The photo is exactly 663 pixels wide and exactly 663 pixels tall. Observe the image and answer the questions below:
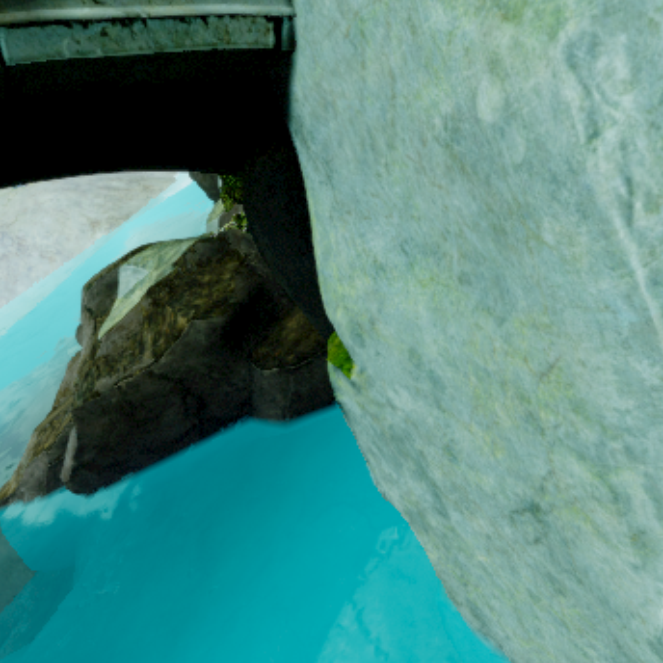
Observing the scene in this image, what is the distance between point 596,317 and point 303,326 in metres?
5.70

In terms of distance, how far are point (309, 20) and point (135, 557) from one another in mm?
7084

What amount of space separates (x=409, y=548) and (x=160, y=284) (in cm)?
486

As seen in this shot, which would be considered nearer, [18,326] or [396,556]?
[396,556]

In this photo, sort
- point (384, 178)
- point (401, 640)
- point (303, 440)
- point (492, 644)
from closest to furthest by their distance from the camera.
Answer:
point (384, 178)
point (492, 644)
point (401, 640)
point (303, 440)

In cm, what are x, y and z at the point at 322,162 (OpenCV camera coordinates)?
(-2, -58, 214)

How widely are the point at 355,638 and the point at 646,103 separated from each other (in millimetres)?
4636

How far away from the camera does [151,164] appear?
4.94 metres

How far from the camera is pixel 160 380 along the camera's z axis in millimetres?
7427

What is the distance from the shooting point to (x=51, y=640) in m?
6.79

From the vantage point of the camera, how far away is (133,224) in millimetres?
48155

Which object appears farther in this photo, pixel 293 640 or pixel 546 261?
pixel 293 640

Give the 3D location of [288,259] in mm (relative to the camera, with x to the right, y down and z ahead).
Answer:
(-271, -473, 4093)

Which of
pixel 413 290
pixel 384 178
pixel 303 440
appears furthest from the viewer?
pixel 303 440

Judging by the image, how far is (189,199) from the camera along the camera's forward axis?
5279 centimetres

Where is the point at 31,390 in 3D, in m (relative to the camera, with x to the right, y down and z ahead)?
(-16.70, 3.34, 35.81)

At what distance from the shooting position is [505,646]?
310 cm

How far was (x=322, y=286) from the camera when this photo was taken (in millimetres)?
2693

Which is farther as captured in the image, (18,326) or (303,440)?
(18,326)

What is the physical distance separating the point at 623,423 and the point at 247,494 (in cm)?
622

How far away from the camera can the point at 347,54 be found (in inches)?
64.7

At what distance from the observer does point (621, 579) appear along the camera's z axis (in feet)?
5.54

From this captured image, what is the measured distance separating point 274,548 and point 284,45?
519cm
